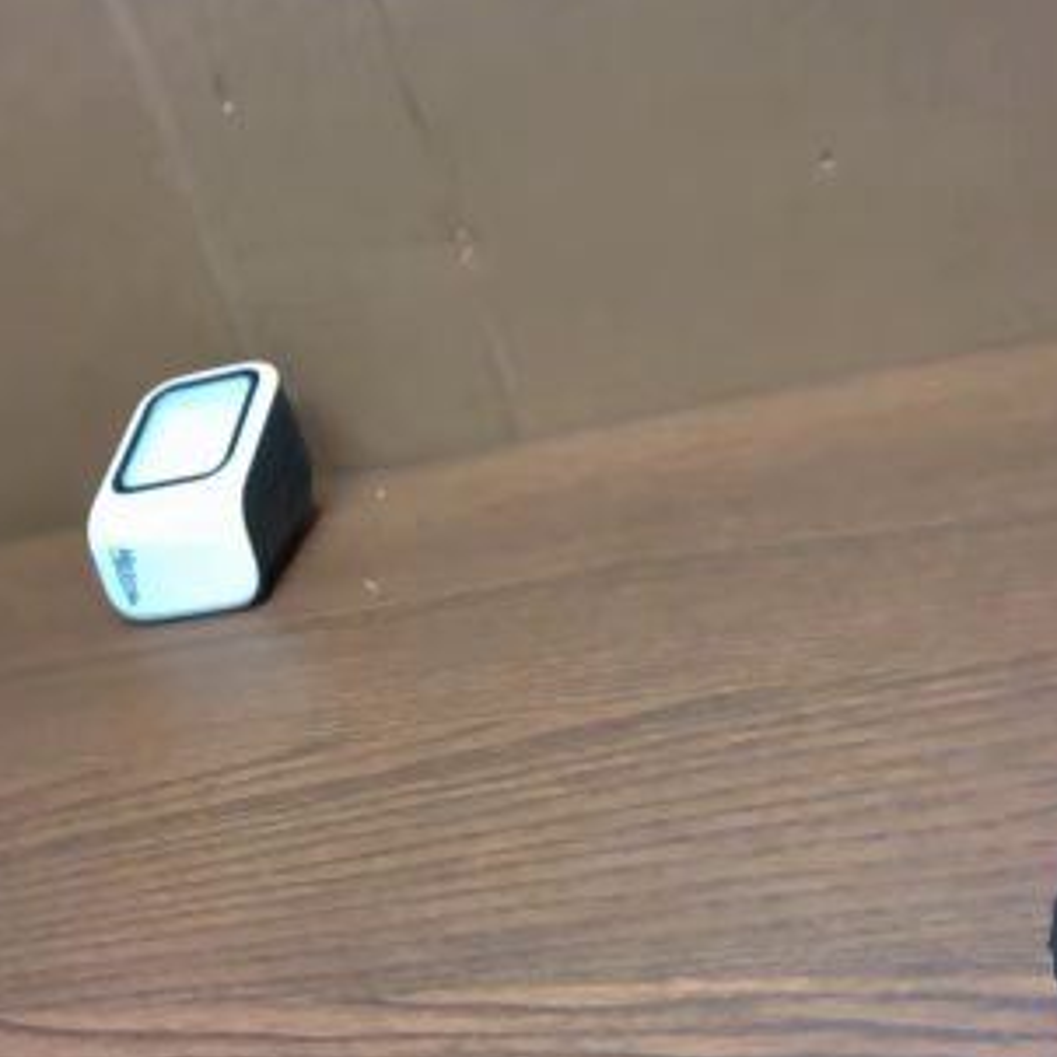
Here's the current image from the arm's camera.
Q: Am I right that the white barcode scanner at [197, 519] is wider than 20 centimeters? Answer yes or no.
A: no
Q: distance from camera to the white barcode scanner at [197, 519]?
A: The white barcode scanner at [197, 519] lies at roughly 55.5 centimeters from the camera.
